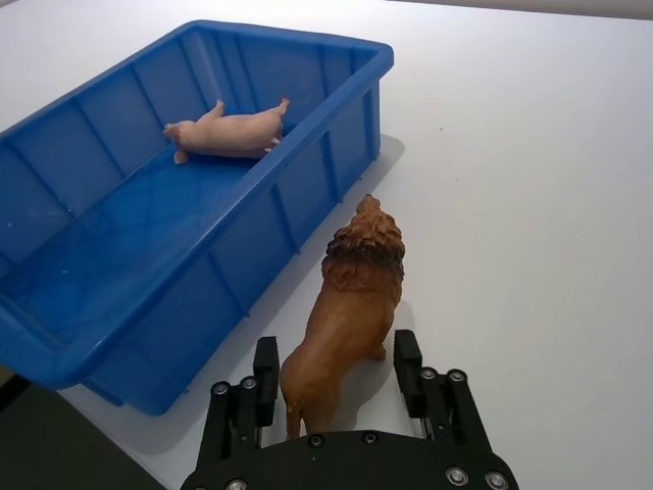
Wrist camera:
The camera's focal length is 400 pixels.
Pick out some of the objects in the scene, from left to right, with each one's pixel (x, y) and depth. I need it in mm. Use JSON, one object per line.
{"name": "blue plastic bin", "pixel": [123, 267], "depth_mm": 249}
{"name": "pink pig figurine", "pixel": [245, 136], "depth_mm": 281}

